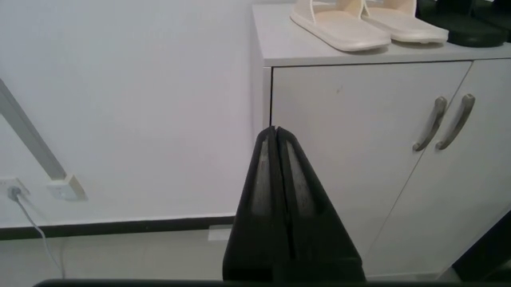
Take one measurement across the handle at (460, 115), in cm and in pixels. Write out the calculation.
True size ≈ 10.6 cm
Endpoints: (441, 150), (473, 95)
Size in the image = √((473 - 441)² + (150 - 95)²) = 64 px
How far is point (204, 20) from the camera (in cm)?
58.9
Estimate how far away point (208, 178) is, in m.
0.88
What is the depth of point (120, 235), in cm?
101.1
